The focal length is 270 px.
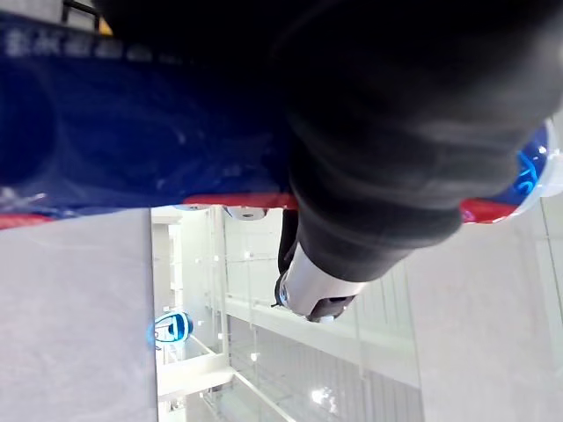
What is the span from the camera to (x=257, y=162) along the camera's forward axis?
2.61 inches

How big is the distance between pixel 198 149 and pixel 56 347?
39.9cm

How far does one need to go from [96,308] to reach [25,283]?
0.263ft

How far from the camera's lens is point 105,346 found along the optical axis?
0.34 meters

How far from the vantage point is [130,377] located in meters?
0.35

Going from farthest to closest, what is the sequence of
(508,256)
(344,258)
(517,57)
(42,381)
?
(508,256) > (42,381) > (344,258) > (517,57)

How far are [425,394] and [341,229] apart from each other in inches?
35.58

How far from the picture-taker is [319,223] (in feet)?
0.21

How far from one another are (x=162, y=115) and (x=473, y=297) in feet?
2.62

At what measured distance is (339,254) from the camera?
69mm

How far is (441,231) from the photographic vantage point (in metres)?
0.06

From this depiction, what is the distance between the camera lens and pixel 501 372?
61.1 cm

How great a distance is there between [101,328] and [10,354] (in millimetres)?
88

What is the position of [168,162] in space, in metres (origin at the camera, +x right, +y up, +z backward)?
(-0.027, 0.013, -0.059)

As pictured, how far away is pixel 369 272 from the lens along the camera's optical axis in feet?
0.24

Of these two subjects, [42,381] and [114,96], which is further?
[42,381]

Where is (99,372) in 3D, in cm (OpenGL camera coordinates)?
(-23.9, -19.3, -33.7)

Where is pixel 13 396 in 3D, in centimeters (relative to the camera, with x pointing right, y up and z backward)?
(-30.8, -19.8, -28.8)

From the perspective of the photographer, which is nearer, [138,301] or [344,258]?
[344,258]

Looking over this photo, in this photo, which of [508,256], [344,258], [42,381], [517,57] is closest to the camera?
[517,57]

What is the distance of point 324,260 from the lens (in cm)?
7.3

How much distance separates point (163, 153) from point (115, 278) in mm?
375

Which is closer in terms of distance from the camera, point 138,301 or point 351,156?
point 351,156
